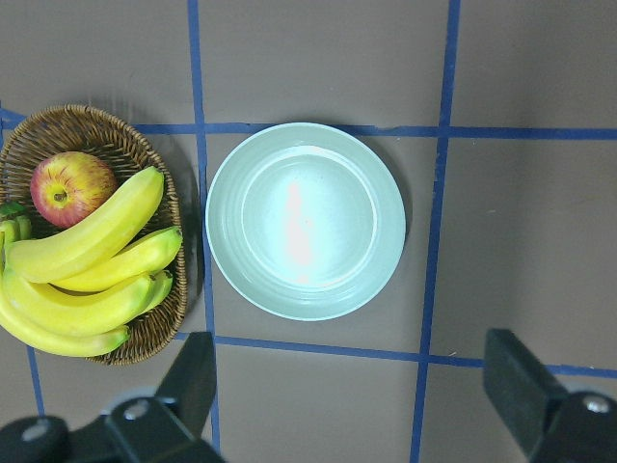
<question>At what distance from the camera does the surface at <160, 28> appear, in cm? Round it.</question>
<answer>44 centimeters</answer>
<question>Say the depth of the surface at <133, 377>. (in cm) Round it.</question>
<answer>55 centimeters</answer>
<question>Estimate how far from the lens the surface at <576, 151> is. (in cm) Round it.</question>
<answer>41 centimeters</answer>
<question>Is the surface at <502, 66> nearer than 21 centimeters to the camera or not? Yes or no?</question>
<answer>No</answer>
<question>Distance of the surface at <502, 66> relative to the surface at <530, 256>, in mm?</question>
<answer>180 millimeters</answer>
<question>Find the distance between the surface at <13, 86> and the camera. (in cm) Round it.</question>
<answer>48 centimeters</answer>
